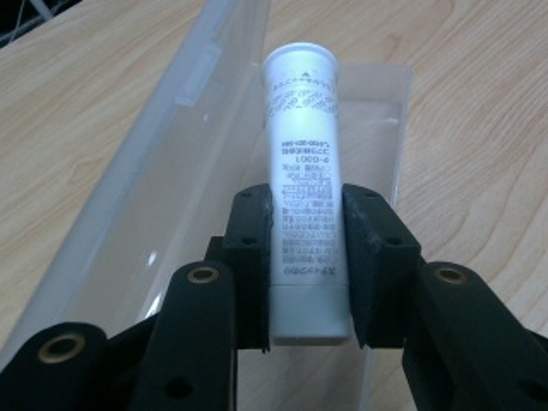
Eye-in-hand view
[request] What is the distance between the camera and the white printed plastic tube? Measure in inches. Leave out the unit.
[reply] 3.6
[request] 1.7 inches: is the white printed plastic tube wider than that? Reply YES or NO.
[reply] NO.
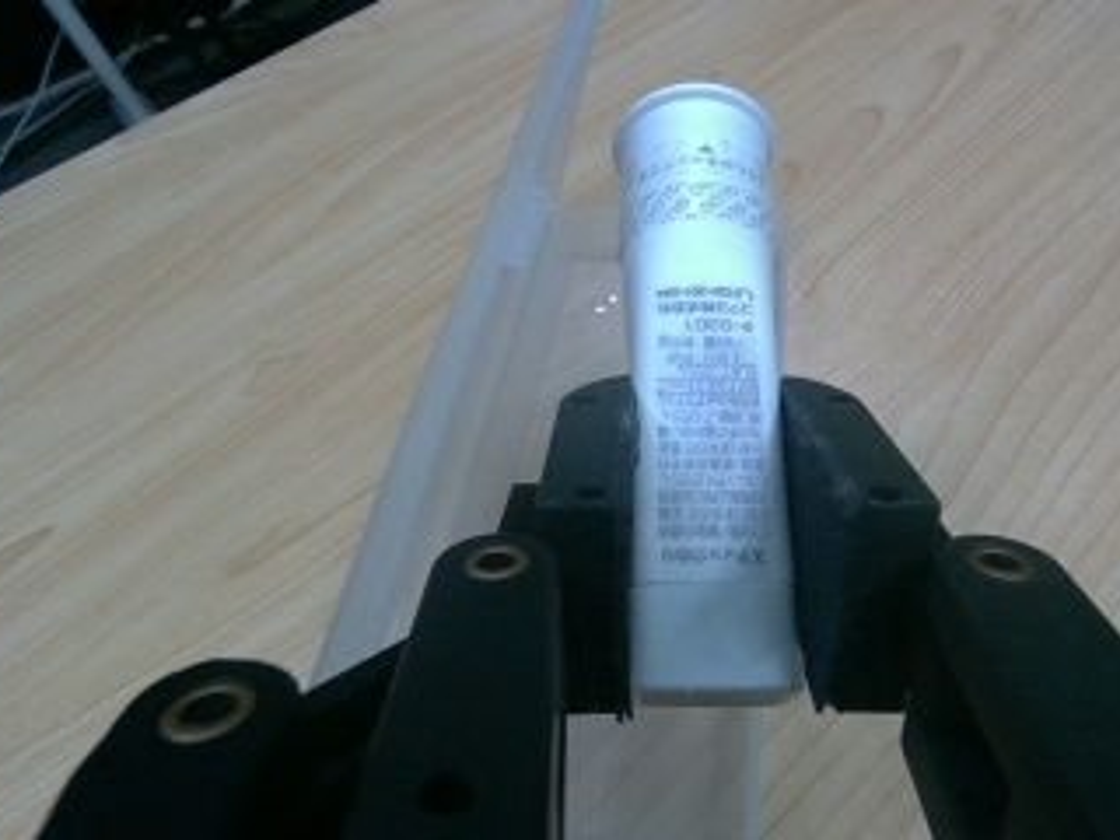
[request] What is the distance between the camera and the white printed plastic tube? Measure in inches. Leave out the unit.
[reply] 4.7
